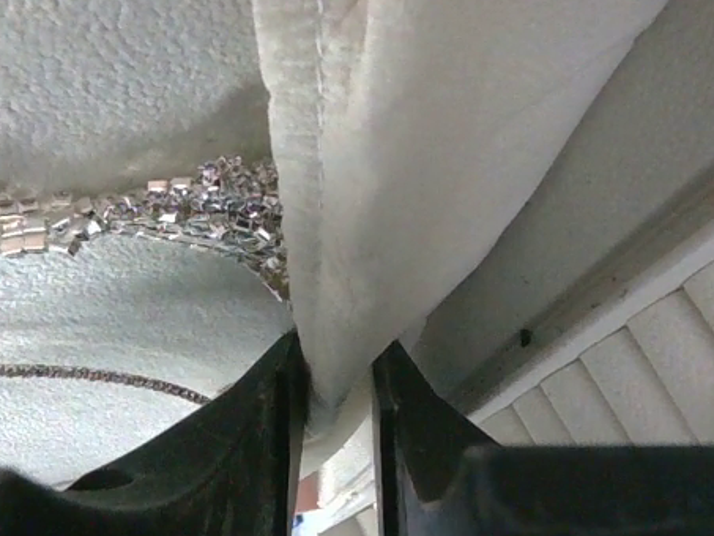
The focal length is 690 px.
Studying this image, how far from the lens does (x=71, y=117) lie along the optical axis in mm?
100

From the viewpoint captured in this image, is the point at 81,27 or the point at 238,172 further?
the point at 238,172

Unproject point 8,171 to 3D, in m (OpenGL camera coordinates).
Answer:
(-0.054, 0.015, -0.105)

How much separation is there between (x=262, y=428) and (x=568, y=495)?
83 millimetres

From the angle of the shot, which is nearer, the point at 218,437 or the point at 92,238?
the point at 218,437

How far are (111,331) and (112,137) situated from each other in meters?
0.051

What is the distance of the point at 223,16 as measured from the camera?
0.092 m

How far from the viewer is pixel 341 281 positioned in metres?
0.111

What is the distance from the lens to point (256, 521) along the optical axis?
10.5cm

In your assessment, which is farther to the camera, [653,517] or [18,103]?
[18,103]

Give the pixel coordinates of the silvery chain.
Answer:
(81, 223)

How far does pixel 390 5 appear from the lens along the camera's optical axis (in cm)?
8.1

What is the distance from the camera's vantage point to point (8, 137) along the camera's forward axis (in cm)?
10.0

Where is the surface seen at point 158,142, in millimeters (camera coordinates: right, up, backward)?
(-31, 20, -108)

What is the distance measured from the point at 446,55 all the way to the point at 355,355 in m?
0.057

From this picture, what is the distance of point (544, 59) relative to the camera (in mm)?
96

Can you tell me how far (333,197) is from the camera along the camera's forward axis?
0.101 metres

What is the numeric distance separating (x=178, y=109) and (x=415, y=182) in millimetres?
38
